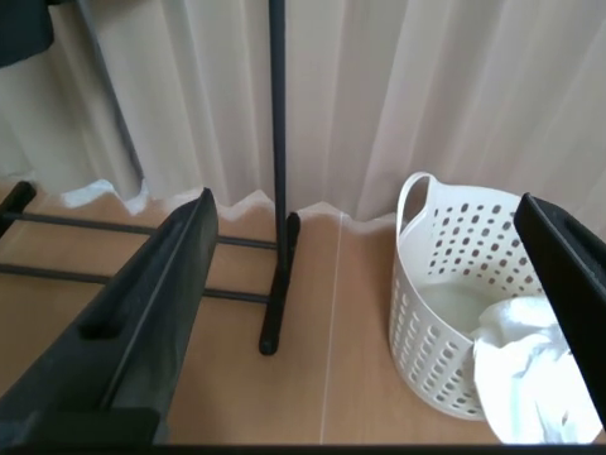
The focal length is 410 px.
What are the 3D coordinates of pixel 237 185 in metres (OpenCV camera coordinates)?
(-0.175, -0.116, 1.146)

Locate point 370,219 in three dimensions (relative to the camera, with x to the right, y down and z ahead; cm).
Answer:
(19.8, -2.3, 117.6)

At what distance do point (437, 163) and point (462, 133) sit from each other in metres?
0.11

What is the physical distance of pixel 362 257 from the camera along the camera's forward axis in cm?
111.2

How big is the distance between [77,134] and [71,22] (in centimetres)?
33.8

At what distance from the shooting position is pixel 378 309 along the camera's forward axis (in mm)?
1003

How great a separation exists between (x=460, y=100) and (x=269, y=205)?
60.8 centimetres

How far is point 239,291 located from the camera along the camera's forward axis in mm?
1026

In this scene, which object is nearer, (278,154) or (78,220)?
(278,154)

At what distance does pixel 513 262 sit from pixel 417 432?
43.0cm

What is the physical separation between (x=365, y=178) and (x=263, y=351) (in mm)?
489

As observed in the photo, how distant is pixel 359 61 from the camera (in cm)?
85.7

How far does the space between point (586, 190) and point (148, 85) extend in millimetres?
1101

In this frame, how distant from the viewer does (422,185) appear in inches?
38.08

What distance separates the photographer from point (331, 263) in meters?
1.09

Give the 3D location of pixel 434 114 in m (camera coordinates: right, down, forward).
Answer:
(0.300, -0.256, 0.904)

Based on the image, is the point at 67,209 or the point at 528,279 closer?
the point at 528,279

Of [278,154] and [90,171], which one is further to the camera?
[90,171]

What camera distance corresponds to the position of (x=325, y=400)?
33.57 inches

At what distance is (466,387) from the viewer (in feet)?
2.26

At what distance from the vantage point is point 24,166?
1.21 meters
